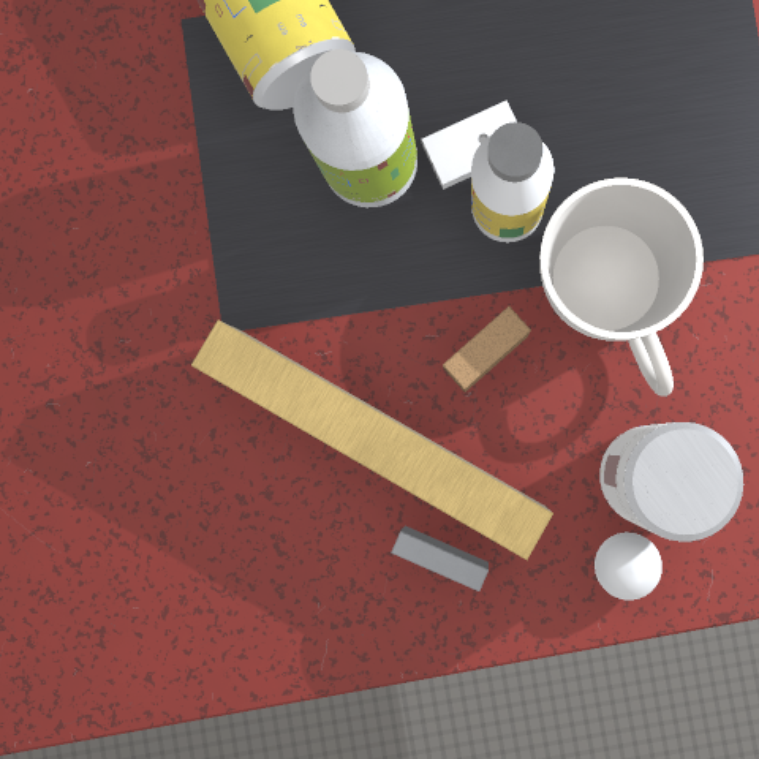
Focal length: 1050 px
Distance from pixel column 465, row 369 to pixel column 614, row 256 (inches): 5
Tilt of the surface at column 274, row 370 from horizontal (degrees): 0
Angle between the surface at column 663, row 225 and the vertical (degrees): 7
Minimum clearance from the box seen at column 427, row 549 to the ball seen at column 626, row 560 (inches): 3
